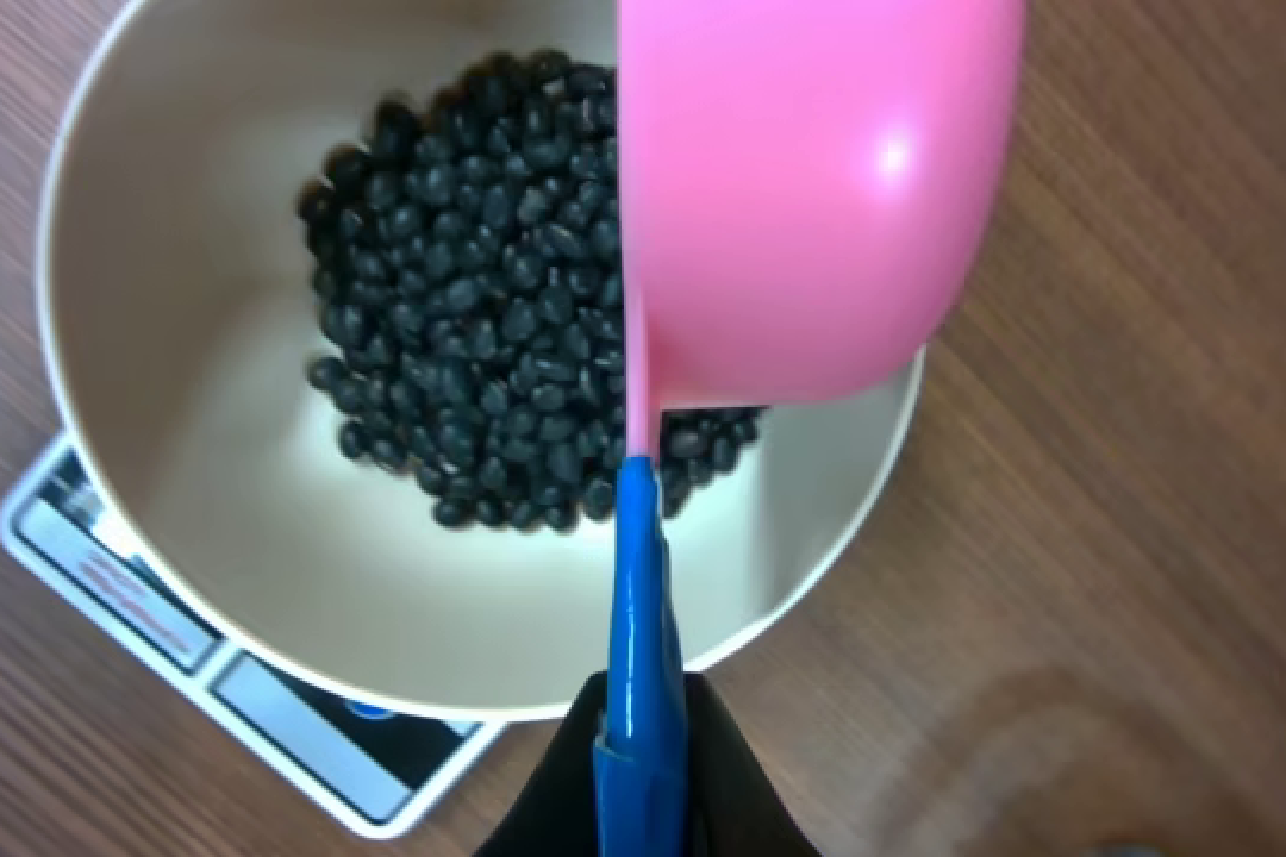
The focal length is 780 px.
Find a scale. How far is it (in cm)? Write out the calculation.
Position in the image: (370, 760)
Edge pixels: (6, 500), (446, 789)
Apparent span = √((446 - 6)² + (789 - 500)²) = 526 px
Actual span ≈ 15.4 cm
Distance from the camera = focal length · actual span / apparent span = 780 · 15.4 / 526 = 22.8 cm
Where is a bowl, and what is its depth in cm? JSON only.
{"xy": [439, 622], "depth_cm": 17.7}
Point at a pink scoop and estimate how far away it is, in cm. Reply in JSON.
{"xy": [815, 110], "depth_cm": 8.6}
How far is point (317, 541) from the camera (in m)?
0.182
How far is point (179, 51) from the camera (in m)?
0.149
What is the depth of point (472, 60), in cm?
19.6
